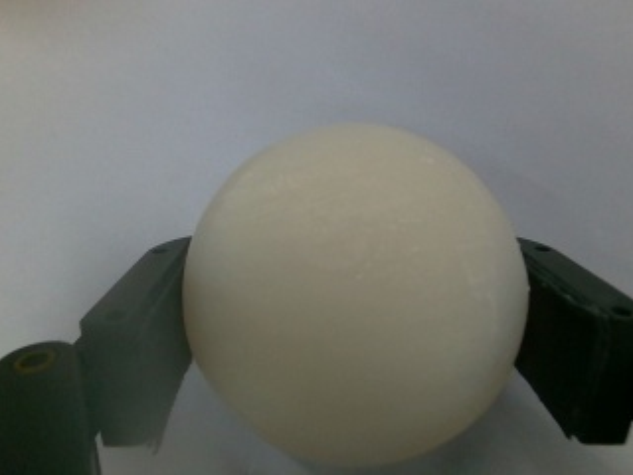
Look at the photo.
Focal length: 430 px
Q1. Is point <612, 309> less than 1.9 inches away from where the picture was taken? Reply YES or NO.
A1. NO.

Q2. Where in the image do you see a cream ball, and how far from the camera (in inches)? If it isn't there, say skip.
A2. <355, 297>, 2.7 inches

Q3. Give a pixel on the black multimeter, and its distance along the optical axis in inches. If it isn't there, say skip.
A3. skip

